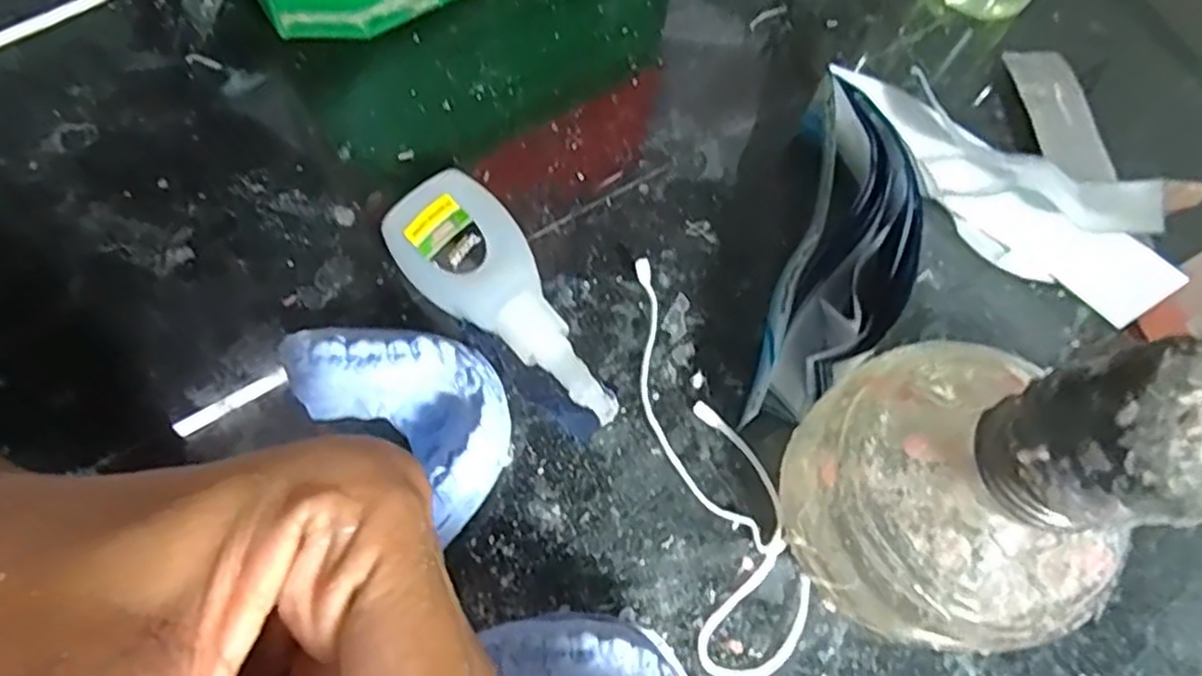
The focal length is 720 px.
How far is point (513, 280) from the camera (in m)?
0.207
